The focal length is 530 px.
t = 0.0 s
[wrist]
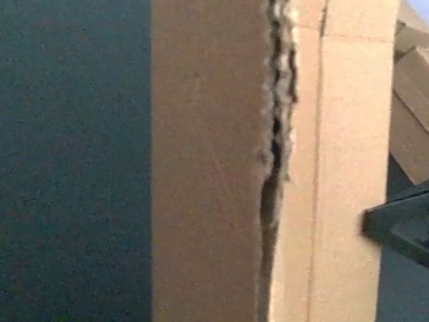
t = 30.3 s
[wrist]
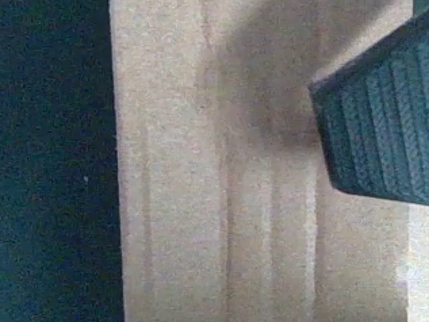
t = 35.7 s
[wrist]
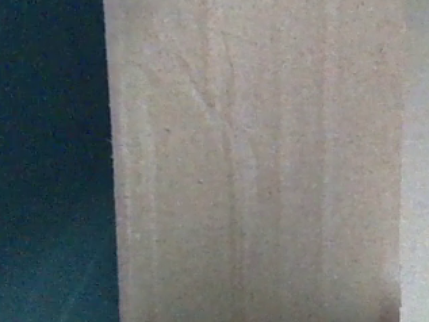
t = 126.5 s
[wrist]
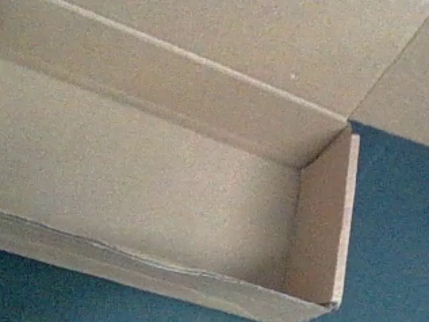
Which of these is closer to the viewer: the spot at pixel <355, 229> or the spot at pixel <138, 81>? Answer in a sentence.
Between the spot at pixel <355, 229> and the spot at pixel <138, 81>, the lens is nearest to the spot at pixel <138, 81>.
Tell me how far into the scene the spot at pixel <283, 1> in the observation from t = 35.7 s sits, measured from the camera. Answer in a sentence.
The depth at the spot at pixel <283, 1> in the observation from t = 35.7 s is 7.7 centimeters.
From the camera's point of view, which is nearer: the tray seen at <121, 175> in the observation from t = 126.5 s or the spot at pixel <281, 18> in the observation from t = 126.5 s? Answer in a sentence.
From the camera's viewpoint, the closer of the tray seen at <121, 175> in the observation from t = 126.5 s and the spot at pixel <281, 18> in the observation from t = 126.5 s is the spot at pixel <281, 18> in the observation from t = 126.5 s.
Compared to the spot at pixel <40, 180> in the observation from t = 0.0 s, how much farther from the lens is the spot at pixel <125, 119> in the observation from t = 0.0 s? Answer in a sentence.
The extra depth of the spot at pixel <125, 119> in the observation from t = 0.0 s over the spot at pixel <40, 180> in the observation from t = 0.0 s is 8.0 centimeters.
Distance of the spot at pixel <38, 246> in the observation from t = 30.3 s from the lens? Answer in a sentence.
The estimated depth of the spot at pixel <38, 246> in the observation from t = 30.3 s from the camera is 15.9 centimeters.
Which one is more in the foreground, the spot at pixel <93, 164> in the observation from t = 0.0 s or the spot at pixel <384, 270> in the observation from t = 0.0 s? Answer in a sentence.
Of the spot at pixel <93, 164> in the observation from t = 0.0 s and the spot at pixel <384, 270> in the observation from t = 0.0 s, nearest the camera position is the spot at pixel <93, 164> in the observation from t = 0.0 s.
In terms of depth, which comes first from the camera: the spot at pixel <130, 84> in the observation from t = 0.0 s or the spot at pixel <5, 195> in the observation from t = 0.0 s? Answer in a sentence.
Of the two, the spot at pixel <130, 84> in the observation from t = 0.0 s and the spot at pixel <5, 195> in the observation from t = 0.0 s, the one nearest the camera is the spot at pixel <5, 195> in the observation from t = 0.0 s.
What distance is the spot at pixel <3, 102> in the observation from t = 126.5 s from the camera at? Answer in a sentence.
Judging by eye, the spot at pixel <3, 102> in the observation from t = 126.5 s is 26.2 centimeters from the camera.
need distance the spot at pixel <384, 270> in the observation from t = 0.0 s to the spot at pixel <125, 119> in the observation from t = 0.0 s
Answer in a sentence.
A straight line from the spot at pixel <384, 270> in the observation from t = 0.0 s to the spot at pixel <125, 119> in the observation from t = 0.0 s would be 25.6 centimeters long.
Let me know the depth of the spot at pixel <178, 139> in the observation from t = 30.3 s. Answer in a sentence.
The distance between the lens and the spot at pixel <178, 139> in the observation from t = 30.3 s is 8.0 centimeters.
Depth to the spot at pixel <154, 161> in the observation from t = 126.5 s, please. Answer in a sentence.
From the lens, the spot at pixel <154, 161> in the observation from t = 126.5 s is about 27.8 centimeters away.
